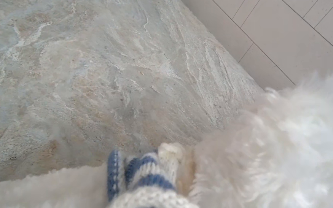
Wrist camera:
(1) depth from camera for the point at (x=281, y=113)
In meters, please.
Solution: That's 0.092m.
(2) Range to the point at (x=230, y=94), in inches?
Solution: Roughly 23.3in from the viewpoint.
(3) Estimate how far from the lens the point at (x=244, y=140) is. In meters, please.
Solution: Around 0.094m.
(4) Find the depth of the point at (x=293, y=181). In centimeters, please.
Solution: Looks like 8.4cm.
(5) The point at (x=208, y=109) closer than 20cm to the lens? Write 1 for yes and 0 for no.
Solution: 0
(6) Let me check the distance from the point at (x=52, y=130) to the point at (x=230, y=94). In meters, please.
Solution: Around 0.394m.
